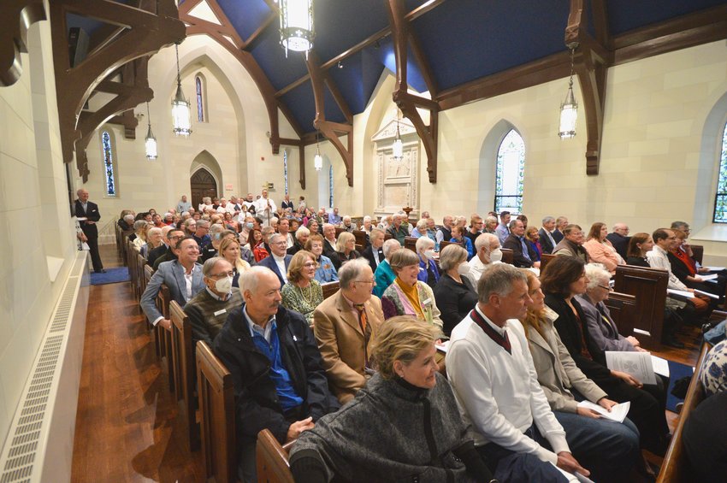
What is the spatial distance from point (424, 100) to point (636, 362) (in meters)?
7.65

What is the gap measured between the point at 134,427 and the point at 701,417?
9.61 ft

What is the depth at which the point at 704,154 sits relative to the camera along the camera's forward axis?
5.28 metres

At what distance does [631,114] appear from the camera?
19.3 feet

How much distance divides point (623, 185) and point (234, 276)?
6.39 metres

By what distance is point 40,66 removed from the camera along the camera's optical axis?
3.21 metres

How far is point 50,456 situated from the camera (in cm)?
128

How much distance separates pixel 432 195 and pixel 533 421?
26.5 ft

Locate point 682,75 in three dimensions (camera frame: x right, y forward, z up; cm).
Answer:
(483, 534, 251)

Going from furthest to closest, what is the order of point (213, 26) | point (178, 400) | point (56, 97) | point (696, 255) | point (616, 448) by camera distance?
point (213, 26) > point (696, 255) > point (56, 97) > point (178, 400) > point (616, 448)

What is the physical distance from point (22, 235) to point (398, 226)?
18.0ft

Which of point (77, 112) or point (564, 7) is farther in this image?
point (564, 7)

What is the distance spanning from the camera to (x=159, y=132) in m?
11.2

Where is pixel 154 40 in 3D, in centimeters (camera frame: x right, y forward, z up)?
(-257, 434, 247)

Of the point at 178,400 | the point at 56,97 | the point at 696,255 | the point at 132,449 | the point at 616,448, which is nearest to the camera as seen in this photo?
the point at 616,448

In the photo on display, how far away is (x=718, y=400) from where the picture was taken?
1.17 m

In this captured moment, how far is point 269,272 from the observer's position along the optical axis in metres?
1.76

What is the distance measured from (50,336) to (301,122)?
1305 cm

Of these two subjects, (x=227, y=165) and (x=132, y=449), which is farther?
(x=227, y=165)

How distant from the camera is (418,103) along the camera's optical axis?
8.46 metres

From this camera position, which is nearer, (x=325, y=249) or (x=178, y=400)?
(x=178, y=400)

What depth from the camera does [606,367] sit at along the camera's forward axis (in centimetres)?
214

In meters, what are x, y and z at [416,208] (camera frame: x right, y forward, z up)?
(1.52, 10.04, 0.95)
